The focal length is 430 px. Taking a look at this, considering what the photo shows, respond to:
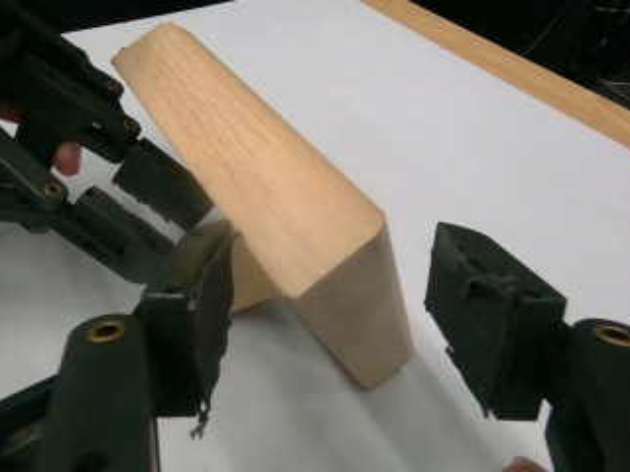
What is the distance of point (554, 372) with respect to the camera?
0.233 ft

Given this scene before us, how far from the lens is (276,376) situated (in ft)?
0.625

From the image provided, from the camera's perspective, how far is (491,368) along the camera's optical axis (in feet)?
0.255

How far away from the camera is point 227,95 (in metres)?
0.125

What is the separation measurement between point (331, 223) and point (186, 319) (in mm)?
41

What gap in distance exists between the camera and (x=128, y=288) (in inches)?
8.42

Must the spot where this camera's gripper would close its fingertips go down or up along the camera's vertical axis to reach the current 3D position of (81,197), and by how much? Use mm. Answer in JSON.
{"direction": "up", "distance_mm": 19}

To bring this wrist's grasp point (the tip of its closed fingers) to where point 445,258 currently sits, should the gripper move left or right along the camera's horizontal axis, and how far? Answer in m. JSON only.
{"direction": "right", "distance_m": 0.025}

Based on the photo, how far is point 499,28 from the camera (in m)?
1.353

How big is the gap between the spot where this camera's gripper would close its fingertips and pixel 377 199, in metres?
0.166

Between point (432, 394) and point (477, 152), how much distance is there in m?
0.189

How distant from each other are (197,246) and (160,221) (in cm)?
17.5

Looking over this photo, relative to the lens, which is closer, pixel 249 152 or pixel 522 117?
pixel 249 152

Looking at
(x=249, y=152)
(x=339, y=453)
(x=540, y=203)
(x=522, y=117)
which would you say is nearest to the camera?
(x=249, y=152)

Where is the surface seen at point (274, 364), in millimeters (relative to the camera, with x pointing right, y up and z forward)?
(-19, -59, 194)

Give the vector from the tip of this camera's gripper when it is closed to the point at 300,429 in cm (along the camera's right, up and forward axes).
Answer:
(-0.8, -7.4, 6.3)

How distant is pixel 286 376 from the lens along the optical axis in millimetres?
191

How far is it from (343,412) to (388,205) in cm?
13.3

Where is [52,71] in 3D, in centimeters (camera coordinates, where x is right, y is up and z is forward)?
(-10.3, 6.4, 16.0)

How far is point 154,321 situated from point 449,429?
155 mm

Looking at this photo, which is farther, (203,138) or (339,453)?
(339,453)

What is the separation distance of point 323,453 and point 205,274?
128 millimetres

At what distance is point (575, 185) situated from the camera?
0.295 metres

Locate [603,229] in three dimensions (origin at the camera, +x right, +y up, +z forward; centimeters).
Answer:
(17.4, 0.4, 26.9)

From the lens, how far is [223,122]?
0.121m

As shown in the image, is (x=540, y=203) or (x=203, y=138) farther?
(x=540, y=203)

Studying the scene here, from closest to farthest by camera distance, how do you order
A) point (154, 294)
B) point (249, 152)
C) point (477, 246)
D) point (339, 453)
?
point (154, 294) < point (477, 246) < point (249, 152) < point (339, 453)
